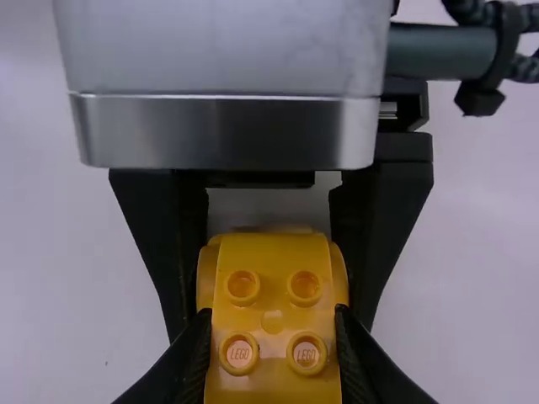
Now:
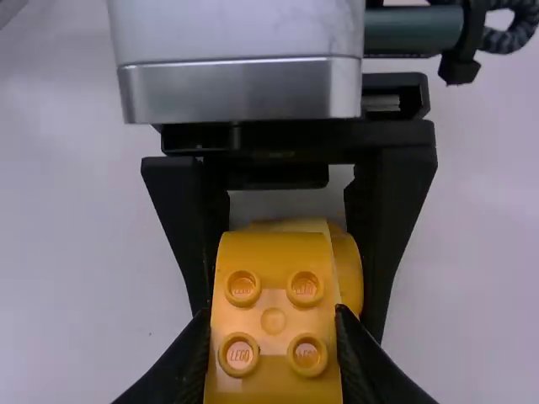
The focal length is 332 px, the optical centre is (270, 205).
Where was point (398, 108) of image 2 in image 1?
[395, 117]
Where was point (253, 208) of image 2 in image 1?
[226, 209]
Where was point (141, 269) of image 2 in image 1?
[96, 277]
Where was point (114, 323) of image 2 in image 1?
[62, 341]
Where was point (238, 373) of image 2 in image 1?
moved
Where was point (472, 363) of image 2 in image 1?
[449, 390]
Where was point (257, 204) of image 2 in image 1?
[230, 204]
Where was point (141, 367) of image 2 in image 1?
[92, 394]
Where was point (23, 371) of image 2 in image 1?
out of view
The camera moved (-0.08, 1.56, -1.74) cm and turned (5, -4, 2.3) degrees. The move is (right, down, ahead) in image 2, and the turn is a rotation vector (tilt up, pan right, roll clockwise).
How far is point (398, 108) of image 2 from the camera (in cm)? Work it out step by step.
Match in image 1: (395, 117)
Lens distortion: small
Corrected for the turn = (395, 117) rotated by (-5, 4, -2.3) degrees = (416, 140)
Disparity in y = 140 − 108 = 32 px
Pixels from centre = 140 − 205 = -65 px
Depth = (focal length × move down − pixels from centre × move ahead) / disparity = (332 × 1.56 − (-65) × (-1.74)) / 32 = (517.92 − 113.1) / 32 = 404.82 / 32 = 12.7 cm
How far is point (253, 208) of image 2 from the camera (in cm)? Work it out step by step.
Match in image 1: (226, 209)
Lens distortion: small
Corrected for the turn = (226, 209) rotated by (-5, 4, -2.3) degrees = (250, 239)
Disparity in y = 239 − 208 = 31 px
Pixels from centre = 239 − 205 = 34 px
Depth = (focal length × move down − pixels from centre × move ahead) / disparity = (332 × 1.56 − 34 × (-1.74)) / 31 = (517.92 − (-59.16)) / 31 = 577.08 / 31 = 18.6 cm
